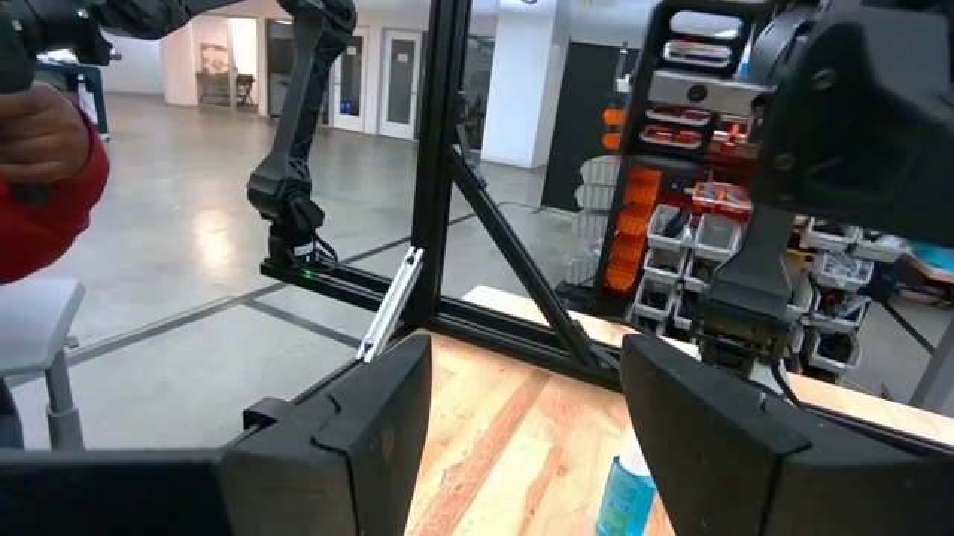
> sideways and vertical correction to aim the gripper at the white-capped blue bottle?
9.9 centimetres to the right, 20.4 centimetres down
> Given the gripper's current pointing direction, how far ahead of the fingertips is the white-capped blue bottle?
~15.7 centimetres
